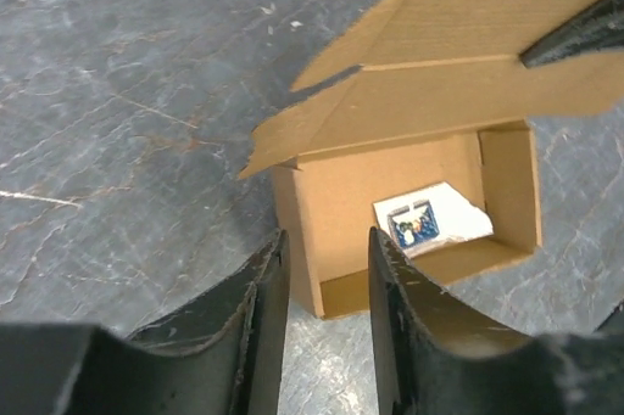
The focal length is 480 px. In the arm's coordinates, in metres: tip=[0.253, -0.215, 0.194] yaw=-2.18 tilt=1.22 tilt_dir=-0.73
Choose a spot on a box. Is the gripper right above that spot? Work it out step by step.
Box: at (424, 180)
Going straight down, the gripper lands at: (237, 297)
Error right in the picture ≈ 0.135 m
Error up in the picture ≈ 0.089 m
Picture right, in the arm's axes = (cos(yaw), sin(yaw)) = (cos(-2.18), sin(-2.18)) = (-0.572, -0.820)
Picture up, in the arm's axes = (-sin(yaw), cos(yaw)) = (0.820, -0.572)
Move = error right × picture right + error up × picture up = 0.135 × (-0.572, -0.820) + 0.089 × (0.820, -0.572) = (-0.004, -0.162) m
Goal = tip + move = (0.253, -0.215) + (-0.004, -0.162) = (0.249, -0.377) m
Distance to move = √((-0.004)² + (-0.162)²) = 0.162 m
Lined up (within 0.02 m)? 0.162 ≥ 0.02, so no
